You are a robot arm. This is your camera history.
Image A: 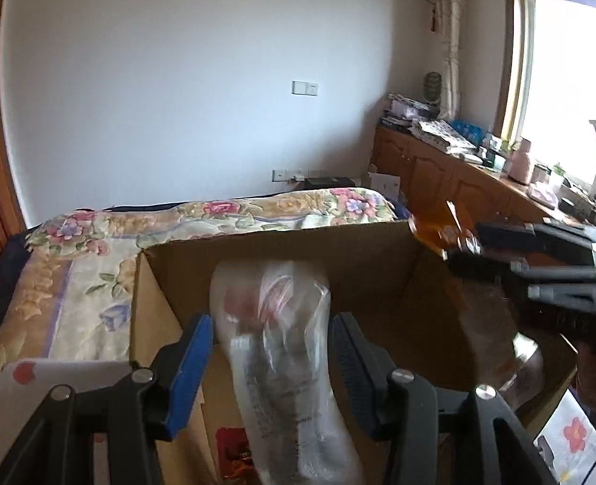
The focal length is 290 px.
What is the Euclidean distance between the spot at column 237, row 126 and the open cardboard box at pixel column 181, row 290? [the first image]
1.64 m

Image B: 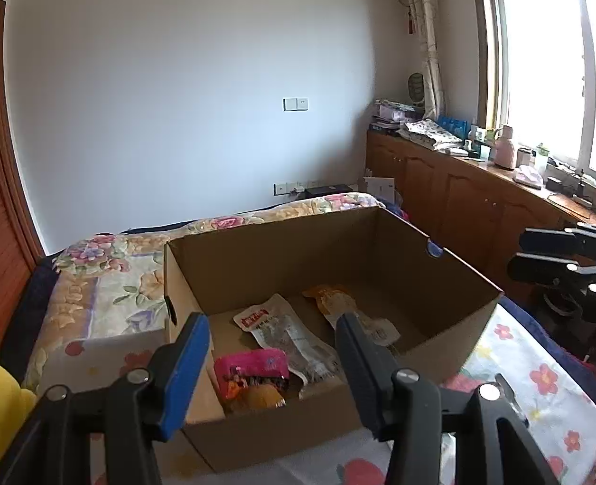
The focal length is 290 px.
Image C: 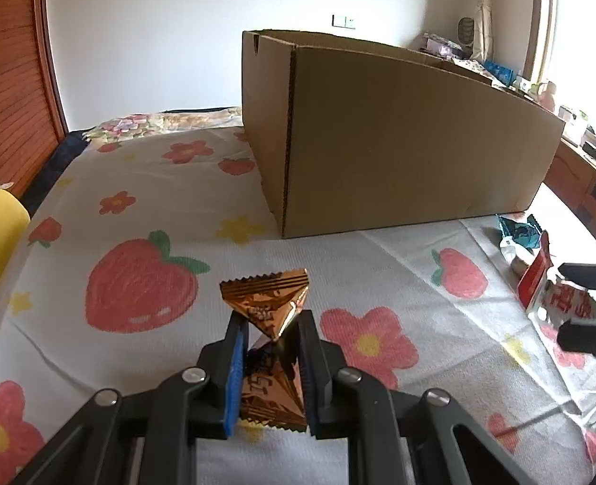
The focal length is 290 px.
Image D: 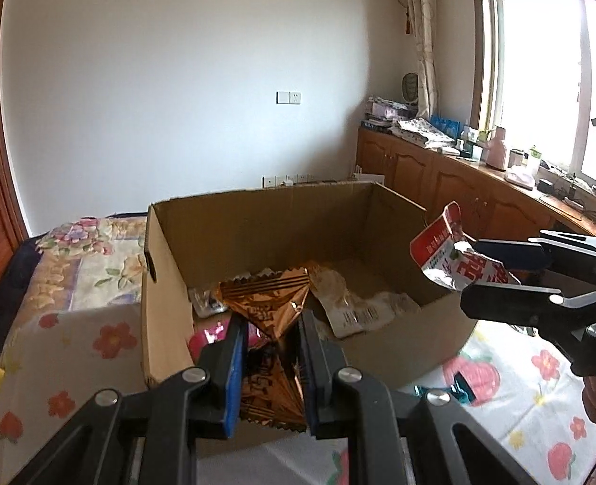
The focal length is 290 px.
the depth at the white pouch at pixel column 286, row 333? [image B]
0.34 m

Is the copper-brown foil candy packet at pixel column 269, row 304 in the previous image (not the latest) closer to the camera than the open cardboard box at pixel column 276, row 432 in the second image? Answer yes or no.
yes

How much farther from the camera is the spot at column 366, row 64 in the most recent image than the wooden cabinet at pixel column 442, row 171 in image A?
0.35 m

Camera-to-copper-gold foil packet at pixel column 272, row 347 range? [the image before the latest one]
0.10 m

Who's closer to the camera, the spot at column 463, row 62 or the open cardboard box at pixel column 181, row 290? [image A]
the open cardboard box at pixel column 181, row 290

